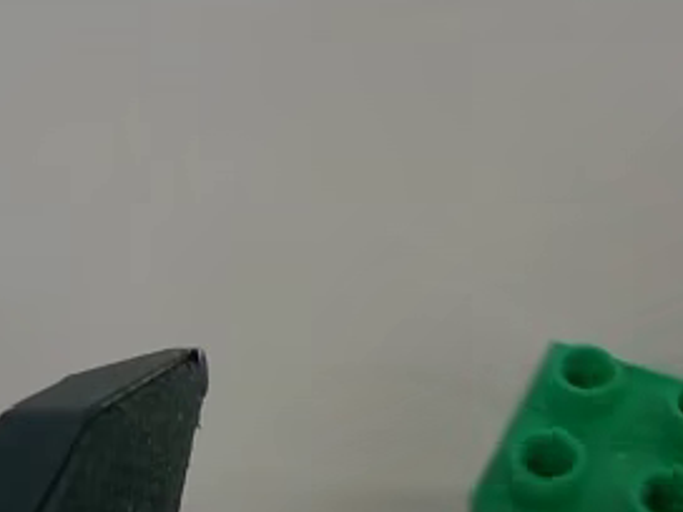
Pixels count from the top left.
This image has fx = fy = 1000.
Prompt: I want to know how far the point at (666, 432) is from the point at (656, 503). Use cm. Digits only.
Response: 1.1

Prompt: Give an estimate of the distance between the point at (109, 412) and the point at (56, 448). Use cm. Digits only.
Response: 0.7

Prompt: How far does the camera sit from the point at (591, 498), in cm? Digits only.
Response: 12.5

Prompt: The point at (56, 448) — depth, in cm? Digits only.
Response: 7.3

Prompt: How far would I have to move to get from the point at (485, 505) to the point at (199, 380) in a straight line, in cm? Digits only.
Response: 4.5

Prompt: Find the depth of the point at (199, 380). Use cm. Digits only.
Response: 10.3

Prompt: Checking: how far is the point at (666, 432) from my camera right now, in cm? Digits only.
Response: 13.2

